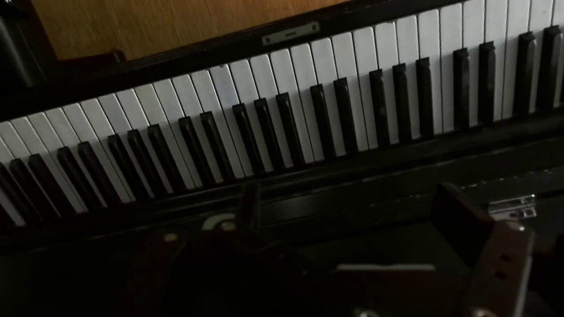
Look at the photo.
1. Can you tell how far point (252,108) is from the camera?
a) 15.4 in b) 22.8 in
a
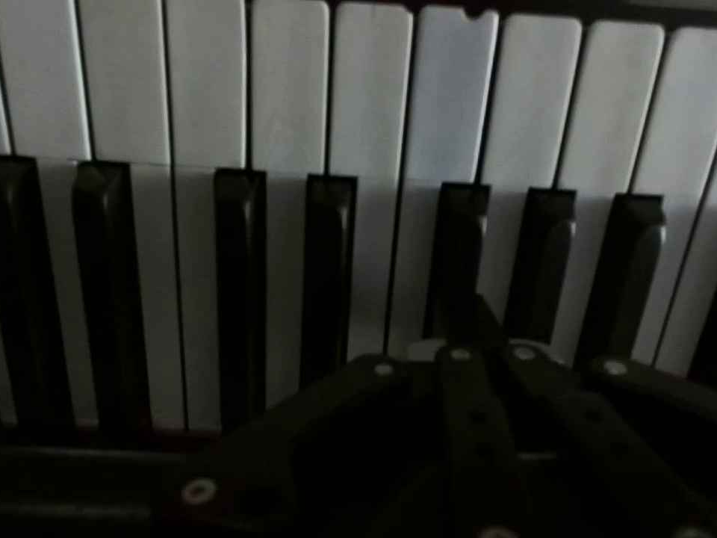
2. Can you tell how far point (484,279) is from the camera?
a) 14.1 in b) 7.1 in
b
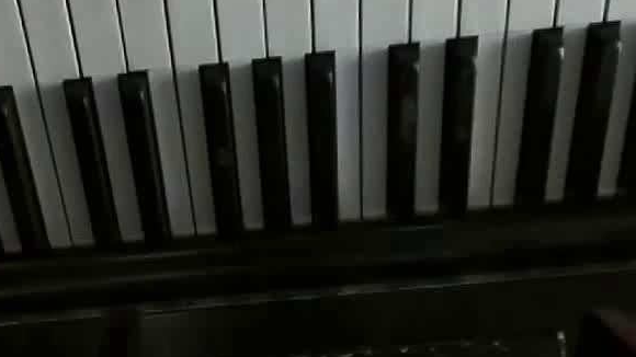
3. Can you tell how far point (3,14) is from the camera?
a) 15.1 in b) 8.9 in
a
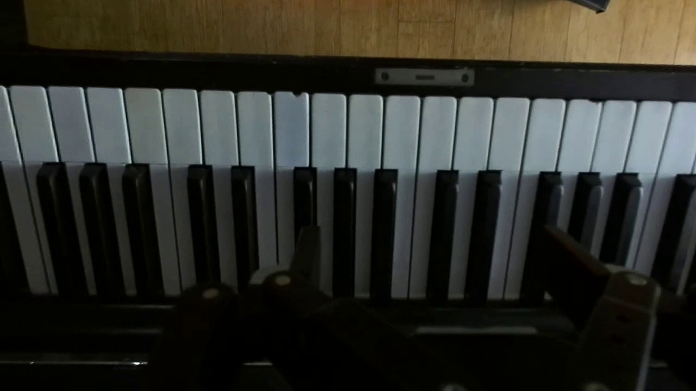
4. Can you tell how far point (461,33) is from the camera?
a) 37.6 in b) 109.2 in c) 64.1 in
a
